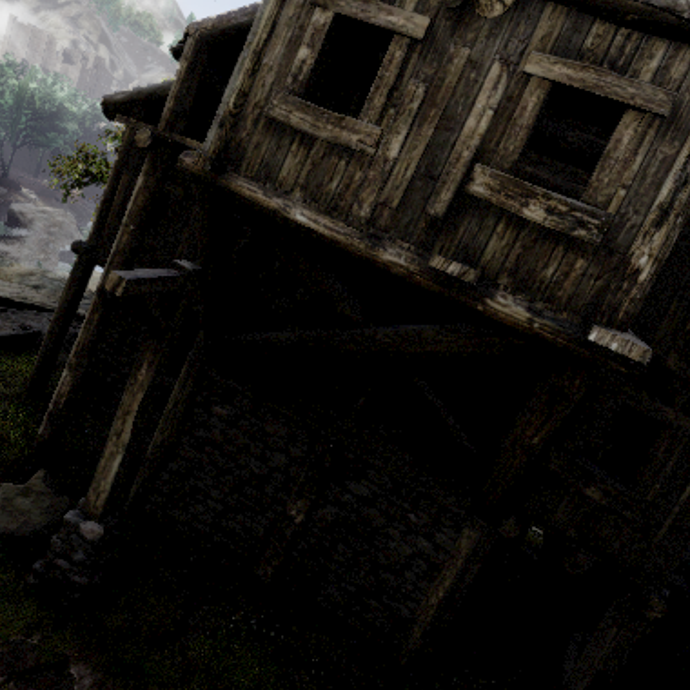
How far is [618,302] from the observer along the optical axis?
5.67 m

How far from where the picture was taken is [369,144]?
243 inches

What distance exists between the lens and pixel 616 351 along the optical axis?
509 centimetres

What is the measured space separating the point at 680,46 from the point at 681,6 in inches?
12.5

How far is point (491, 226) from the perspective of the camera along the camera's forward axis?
19.6ft

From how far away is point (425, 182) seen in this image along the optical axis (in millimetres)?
6105

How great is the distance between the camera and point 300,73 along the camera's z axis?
6.31 meters

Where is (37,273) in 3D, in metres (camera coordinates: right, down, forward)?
(-13.92, -3.23, 24.99)

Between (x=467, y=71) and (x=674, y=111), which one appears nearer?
(x=674, y=111)

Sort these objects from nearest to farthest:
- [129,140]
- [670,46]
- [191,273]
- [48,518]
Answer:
[670,46]
[191,273]
[48,518]
[129,140]

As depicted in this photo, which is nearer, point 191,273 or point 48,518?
point 191,273

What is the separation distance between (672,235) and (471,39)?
268 cm

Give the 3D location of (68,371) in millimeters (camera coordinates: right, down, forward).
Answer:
(-5011, 471, 10014)

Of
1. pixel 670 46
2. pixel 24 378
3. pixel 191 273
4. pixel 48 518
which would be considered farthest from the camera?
pixel 24 378

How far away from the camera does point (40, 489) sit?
8726 mm

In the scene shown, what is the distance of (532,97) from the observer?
579cm

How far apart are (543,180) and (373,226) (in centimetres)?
960

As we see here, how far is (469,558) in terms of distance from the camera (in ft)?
27.3

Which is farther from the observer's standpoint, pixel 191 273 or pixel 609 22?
pixel 191 273

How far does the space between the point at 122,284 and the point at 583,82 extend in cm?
468

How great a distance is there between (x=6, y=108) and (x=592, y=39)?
65.5m

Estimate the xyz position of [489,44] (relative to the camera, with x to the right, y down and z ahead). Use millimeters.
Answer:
(1375, -2939, 5902)

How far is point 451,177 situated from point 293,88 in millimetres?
2006
